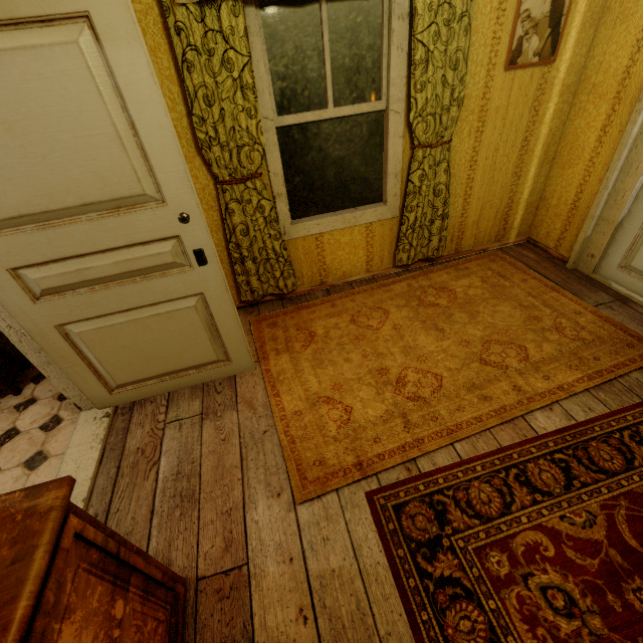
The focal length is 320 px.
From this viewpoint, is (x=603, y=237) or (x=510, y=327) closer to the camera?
(x=510, y=327)

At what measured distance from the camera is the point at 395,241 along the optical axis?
3.05m

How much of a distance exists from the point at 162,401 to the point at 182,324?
0.68 meters

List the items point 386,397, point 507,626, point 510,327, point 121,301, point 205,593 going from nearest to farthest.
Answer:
point 507,626 → point 205,593 → point 121,301 → point 386,397 → point 510,327

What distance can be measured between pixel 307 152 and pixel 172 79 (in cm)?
97

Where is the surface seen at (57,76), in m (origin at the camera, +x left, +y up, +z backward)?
(1.00, 0.93, -1.22)

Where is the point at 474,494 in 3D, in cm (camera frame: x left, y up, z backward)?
(-77, -87, -162)

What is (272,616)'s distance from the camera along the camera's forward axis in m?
1.35

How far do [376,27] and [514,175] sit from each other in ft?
5.72

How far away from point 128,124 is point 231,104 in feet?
2.83

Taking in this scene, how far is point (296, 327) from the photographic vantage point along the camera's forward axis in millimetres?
2746

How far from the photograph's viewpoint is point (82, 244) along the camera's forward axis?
1587 mm

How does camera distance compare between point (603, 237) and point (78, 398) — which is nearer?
point (78, 398)

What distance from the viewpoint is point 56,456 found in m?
2.04

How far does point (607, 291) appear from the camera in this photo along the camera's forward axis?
2709 mm

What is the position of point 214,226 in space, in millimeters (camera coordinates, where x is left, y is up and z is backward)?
(846, 750, -2541)

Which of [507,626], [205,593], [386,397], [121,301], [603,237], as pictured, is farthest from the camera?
[603,237]

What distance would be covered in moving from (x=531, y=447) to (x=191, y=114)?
9.40ft

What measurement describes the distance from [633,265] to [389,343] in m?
2.07

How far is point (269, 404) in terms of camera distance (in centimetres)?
218

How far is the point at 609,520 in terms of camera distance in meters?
1.47

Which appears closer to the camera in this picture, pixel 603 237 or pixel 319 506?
pixel 319 506

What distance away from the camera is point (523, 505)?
1.56m
